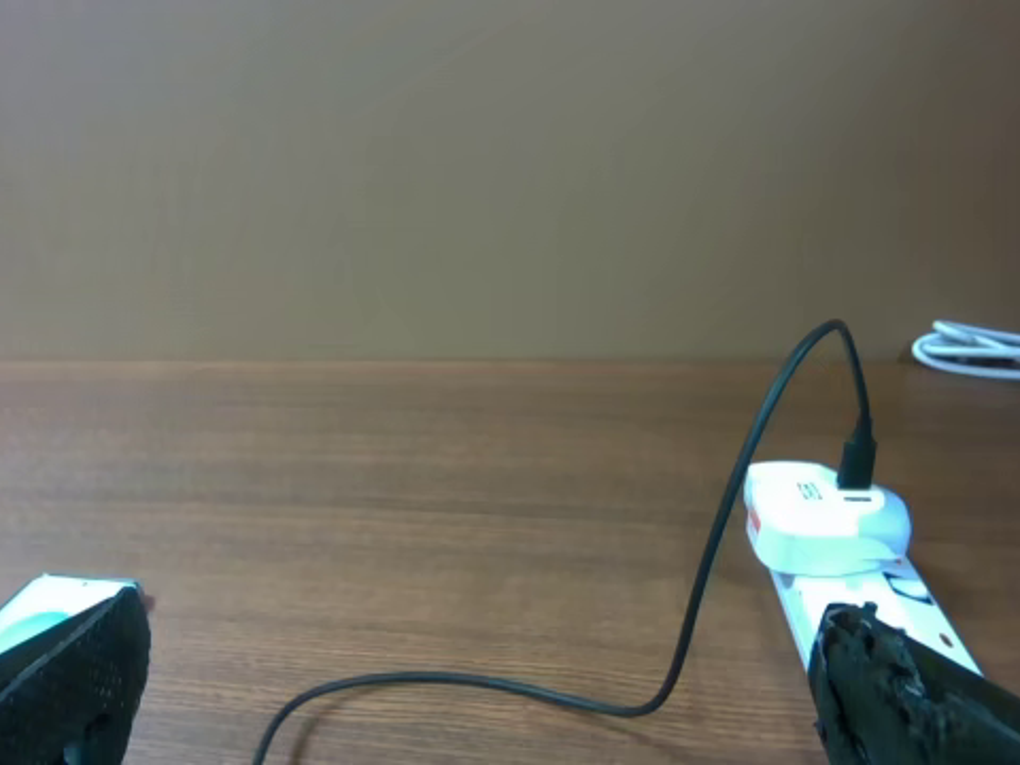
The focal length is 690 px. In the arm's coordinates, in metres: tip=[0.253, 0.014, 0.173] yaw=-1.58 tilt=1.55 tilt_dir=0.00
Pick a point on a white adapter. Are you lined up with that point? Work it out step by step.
White adapter: at (825, 511)
Going straight down, the gripper lands: below the image
Error right in the image ≈ 0.156 m
Error up in the image ≈ 0.200 m
Image right, in the arm's axes = (cos(yaw), sin(yaw)) = (cos(-1.58), sin(-1.58)) = (-0.009, -1.000)
Image up, in the arm's axes = (-sin(yaw), cos(yaw)) = (1.000, -0.009)
Move = error right × image right + error up × image up = 0.156 × (-0.009, -1.000) + 0.200 × (1.000, -0.009) = (0.199, -0.158) m
Target = tip + move = (0.253, 0.014) + (0.199, -0.158) = (0.452, -0.144) m
Distance to move = √(0.199² + (-0.158)²) = 0.254 m
Lined up (within 0.02 m)? 0.254 ≥ 0.02, so no
